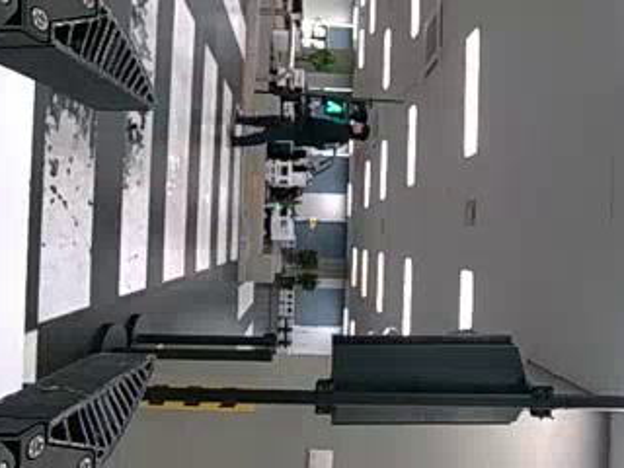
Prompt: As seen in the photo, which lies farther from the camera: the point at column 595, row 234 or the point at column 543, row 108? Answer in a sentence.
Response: Of the point at column 595, row 234 and the point at column 543, row 108, the one sitting further away is the point at column 543, row 108.

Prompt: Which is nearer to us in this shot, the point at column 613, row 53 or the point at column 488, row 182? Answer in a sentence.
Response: Between the point at column 613, row 53 and the point at column 488, row 182, the one closer to the camera is the point at column 613, row 53.

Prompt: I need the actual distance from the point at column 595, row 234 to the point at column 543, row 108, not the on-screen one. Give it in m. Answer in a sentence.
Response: The straight-line distance between the point at column 595, row 234 and the point at column 543, row 108 is 1.08 m.

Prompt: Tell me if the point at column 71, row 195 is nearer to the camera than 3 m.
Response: Yes.

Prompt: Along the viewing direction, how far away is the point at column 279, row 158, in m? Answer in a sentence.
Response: Measured from the camera, the point at column 279, row 158 is 9.12 m away.

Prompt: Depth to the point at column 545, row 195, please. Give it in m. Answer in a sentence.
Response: The camera sees the point at column 545, row 195 at a depth of 2.93 m.

